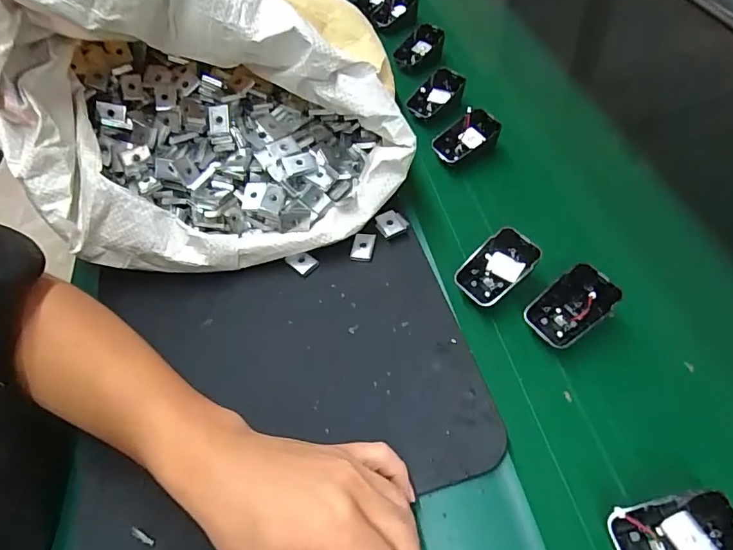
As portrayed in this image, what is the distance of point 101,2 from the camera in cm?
33.6

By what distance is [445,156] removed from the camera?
0.526 metres

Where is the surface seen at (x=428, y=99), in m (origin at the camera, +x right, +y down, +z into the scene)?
(0.076, -0.218, 0.580)

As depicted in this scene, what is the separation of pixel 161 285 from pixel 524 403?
329 millimetres

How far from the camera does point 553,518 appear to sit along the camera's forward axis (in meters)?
0.341

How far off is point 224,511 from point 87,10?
0.349m

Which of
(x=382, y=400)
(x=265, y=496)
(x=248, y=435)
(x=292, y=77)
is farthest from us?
(x=292, y=77)

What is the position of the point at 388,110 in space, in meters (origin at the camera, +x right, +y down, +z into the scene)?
(0.019, -0.148, 0.423)

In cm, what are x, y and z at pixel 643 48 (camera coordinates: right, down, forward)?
(73.7, -60.3, 124.8)

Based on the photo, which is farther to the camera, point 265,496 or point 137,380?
point 137,380

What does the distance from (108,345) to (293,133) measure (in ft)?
0.817

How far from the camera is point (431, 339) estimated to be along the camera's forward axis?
15.39 inches

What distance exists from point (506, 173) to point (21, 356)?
460 millimetres

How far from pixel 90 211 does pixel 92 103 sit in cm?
13.7

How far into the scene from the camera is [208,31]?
0.384 m

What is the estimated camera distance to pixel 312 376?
1.263 feet

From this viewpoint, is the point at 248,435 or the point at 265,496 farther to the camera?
the point at 248,435

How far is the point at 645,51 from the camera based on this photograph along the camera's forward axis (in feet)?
4.170

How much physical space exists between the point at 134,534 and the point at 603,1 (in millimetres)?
1179

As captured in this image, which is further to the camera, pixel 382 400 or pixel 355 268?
pixel 355 268

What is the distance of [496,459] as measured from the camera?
337mm

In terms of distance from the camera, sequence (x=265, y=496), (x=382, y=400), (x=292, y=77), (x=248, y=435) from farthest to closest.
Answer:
(x=292, y=77) > (x=382, y=400) > (x=248, y=435) > (x=265, y=496)

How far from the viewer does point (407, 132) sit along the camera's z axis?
42.0cm
